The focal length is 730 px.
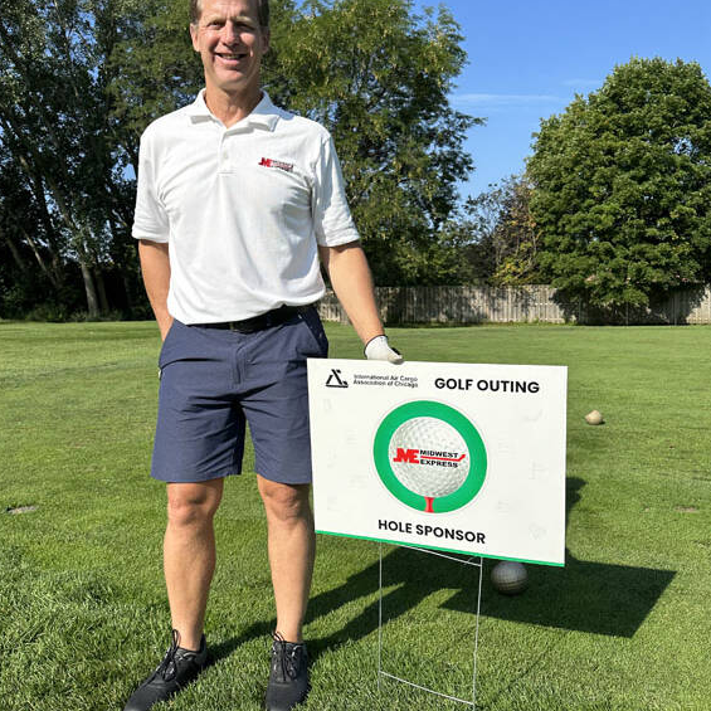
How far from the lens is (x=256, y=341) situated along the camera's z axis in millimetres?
2474

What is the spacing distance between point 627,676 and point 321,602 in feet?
4.36

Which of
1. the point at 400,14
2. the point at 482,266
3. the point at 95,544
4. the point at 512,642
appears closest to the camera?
the point at 512,642

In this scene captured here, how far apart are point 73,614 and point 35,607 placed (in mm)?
209

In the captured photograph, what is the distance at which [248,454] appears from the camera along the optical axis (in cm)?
631

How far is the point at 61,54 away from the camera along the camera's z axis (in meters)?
35.2

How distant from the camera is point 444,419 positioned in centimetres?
234

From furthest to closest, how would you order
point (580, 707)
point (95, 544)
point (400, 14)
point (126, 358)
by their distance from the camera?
point (400, 14) → point (126, 358) → point (95, 544) → point (580, 707)

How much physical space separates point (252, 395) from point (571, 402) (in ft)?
23.3

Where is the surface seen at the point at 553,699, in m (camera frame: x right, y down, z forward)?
(0.66, 1.15, 2.42)

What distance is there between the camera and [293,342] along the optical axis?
8.25 ft

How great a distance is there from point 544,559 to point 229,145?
1.68 m

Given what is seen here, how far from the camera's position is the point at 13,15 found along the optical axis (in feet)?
107

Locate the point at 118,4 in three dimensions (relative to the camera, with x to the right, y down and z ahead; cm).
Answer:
(-1162, -1725, 3587)

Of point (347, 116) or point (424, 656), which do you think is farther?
point (347, 116)

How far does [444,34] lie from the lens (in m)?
34.6

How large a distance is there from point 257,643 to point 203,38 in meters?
2.25

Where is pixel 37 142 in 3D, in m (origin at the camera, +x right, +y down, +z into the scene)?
(-15.28, -10.21, 34.96)

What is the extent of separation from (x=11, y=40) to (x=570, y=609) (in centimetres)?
3770

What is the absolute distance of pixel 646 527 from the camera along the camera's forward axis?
418cm

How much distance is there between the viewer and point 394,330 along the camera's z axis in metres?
28.0

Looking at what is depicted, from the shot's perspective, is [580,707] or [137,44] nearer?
[580,707]
